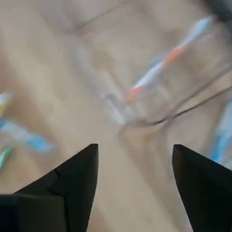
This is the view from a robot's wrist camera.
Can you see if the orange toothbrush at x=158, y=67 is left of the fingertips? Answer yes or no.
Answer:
no
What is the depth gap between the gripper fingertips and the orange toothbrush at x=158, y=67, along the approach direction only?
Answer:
Looks like 22.6 cm.
